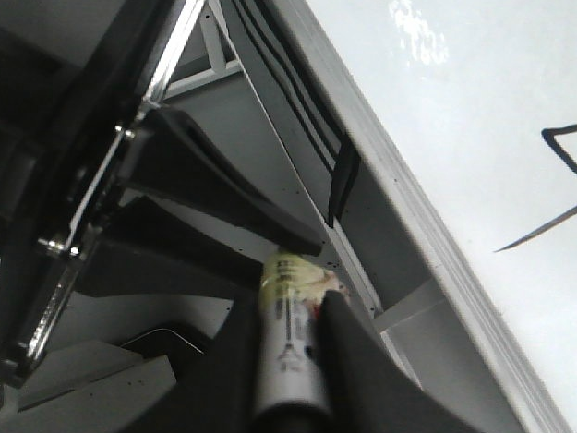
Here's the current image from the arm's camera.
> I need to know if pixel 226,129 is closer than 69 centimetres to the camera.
no
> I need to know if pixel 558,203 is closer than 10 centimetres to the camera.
no
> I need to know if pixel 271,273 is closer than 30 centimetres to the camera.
yes
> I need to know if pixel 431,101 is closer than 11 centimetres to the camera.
no
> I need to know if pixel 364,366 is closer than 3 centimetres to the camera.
no
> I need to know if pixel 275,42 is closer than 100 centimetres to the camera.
yes
